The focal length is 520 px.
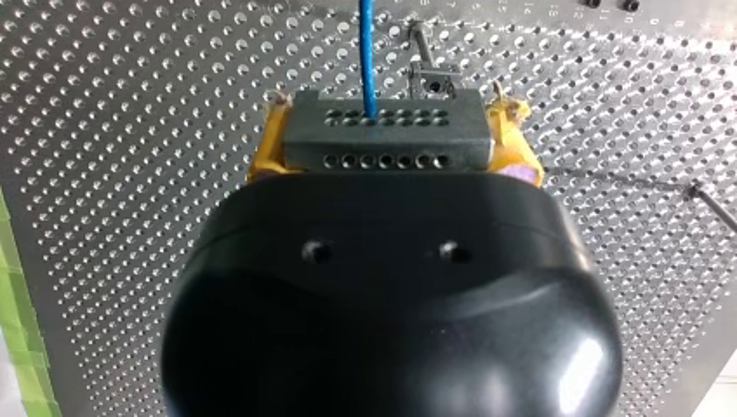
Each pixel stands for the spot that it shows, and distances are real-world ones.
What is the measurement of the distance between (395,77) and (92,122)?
0.265m

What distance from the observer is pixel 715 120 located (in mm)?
451

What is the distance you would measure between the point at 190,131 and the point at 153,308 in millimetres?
228

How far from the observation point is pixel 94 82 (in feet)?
1.434

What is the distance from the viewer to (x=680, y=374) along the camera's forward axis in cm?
63.3

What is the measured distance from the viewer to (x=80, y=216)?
50.9 centimetres

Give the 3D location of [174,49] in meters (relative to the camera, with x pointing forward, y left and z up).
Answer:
(0.419, 0.155, 0.132)

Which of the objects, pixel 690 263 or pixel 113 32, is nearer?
pixel 113 32

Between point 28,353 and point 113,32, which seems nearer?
point 113,32

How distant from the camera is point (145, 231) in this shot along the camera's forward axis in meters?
0.519

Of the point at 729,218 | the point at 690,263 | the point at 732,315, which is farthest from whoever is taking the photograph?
the point at 732,315

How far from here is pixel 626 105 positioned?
444mm

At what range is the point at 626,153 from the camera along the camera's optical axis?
18.47 inches

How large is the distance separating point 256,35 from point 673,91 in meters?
0.347

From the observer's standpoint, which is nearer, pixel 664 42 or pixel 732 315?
pixel 664 42

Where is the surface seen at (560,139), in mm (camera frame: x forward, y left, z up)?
(462, -170, 65)

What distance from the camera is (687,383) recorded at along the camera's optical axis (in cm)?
64.2

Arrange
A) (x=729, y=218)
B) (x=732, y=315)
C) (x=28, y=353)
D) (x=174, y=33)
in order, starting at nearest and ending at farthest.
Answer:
(x=174, y=33), (x=729, y=218), (x=732, y=315), (x=28, y=353)

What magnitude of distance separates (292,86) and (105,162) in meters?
0.191

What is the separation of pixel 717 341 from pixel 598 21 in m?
0.419

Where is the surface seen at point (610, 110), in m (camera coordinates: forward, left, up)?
(0.449, -0.209, 0.089)

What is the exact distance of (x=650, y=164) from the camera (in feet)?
1.560

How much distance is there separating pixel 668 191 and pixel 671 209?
22 millimetres
